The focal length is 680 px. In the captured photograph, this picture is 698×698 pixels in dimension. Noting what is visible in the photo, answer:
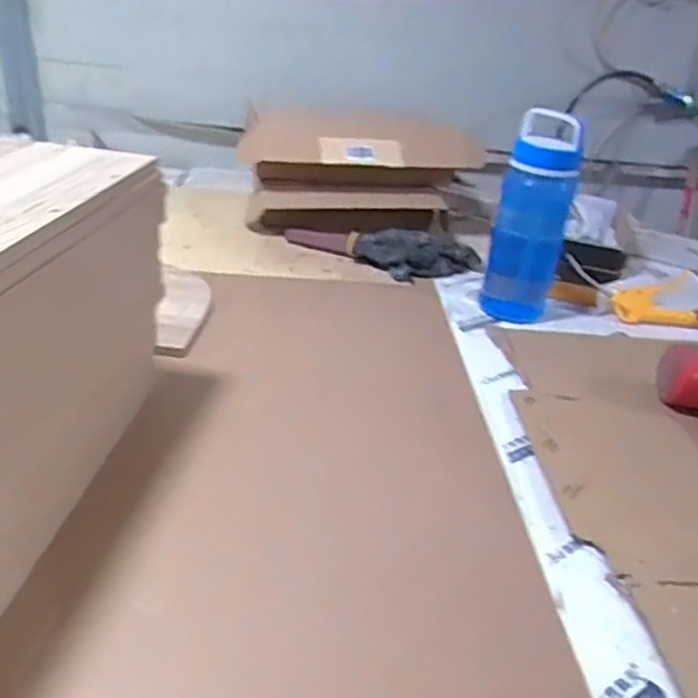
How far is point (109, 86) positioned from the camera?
147.6 centimetres

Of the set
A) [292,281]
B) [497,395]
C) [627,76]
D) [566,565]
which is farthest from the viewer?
[627,76]

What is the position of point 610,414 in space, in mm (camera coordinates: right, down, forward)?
(313, 78, 807)

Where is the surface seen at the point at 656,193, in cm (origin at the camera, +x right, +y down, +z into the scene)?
(82.9, -41.9, 182.0)

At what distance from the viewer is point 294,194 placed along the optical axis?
122.4 cm

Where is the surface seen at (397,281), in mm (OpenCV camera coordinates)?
(78, -110, 1104)

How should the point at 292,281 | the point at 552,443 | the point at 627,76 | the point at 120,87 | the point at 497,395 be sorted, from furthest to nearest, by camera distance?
the point at 627,76 > the point at 120,87 > the point at 292,281 > the point at 497,395 > the point at 552,443

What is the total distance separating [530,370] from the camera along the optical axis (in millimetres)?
910

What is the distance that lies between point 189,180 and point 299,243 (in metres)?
0.493

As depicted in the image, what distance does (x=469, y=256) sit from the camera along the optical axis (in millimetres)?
1248

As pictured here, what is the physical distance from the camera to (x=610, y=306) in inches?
44.01

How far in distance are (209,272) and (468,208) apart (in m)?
0.718

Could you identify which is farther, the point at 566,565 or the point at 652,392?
the point at 652,392

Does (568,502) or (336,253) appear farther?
(336,253)

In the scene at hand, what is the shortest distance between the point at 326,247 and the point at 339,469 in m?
0.596

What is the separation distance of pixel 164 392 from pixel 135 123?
1.003 m

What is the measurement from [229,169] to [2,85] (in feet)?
1.820

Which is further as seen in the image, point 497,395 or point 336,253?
point 336,253

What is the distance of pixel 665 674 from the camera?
0.507 meters

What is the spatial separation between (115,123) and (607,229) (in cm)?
110.1

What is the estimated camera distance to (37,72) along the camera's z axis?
4.906 ft

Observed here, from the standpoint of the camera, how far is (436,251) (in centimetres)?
118.6

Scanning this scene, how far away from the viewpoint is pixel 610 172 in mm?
1716
